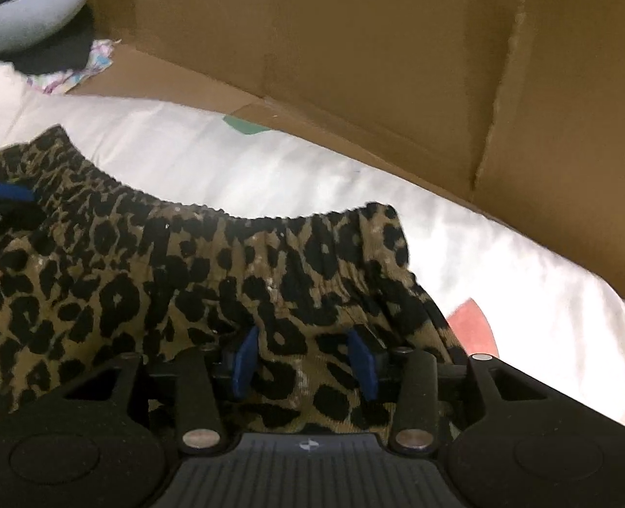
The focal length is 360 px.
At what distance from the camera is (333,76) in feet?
0.748

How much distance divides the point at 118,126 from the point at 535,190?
11.86 inches

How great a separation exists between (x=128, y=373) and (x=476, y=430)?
77 mm

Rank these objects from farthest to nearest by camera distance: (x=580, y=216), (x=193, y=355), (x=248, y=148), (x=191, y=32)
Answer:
(x=191, y=32) → (x=248, y=148) → (x=580, y=216) → (x=193, y=355)

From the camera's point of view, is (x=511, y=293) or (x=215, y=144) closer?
(x=511, y=293)

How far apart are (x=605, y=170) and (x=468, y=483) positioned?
0.545 ft

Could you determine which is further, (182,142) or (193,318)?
(182,142)

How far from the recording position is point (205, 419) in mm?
62

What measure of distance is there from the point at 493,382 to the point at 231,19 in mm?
314

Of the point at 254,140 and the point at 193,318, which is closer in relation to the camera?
the point at 193,318

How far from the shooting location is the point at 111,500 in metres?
0.037

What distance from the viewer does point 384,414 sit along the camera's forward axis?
122 millimetres

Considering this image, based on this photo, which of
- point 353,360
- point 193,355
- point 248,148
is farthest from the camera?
point 248,148

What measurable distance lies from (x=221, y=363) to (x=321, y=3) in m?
0.217

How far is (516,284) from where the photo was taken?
0.164 metres

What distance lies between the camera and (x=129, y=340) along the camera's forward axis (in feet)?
0.449

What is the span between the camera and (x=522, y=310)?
15.5 cm

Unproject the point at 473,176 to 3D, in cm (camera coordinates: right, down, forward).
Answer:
(9.9, -4.7, 20.1)

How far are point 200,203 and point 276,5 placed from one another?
0.158 metres

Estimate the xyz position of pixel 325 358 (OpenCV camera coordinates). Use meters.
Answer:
(0.005, 0.040, 0.133)

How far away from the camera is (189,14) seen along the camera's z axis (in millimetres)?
286

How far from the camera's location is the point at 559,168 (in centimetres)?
15.1

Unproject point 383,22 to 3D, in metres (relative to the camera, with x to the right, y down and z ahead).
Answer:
(0.041, -0.133, 0.173)
